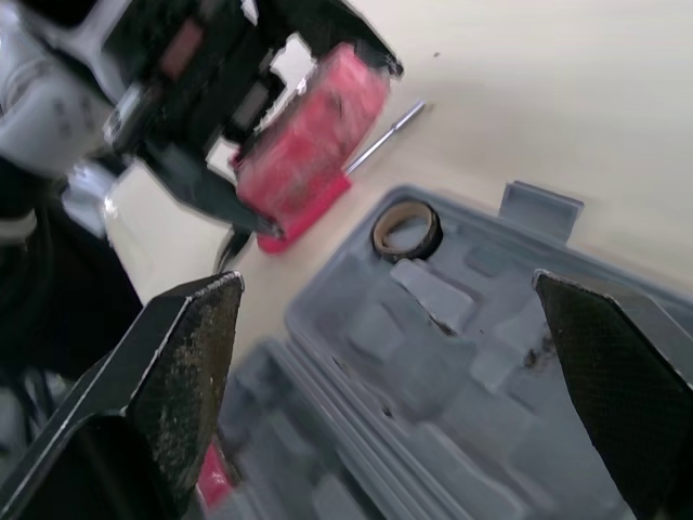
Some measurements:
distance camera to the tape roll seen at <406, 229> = 10 inches
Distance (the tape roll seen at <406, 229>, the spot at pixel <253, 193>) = 5 inches
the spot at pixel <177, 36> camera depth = 6 inches
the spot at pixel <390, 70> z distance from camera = 6 inches
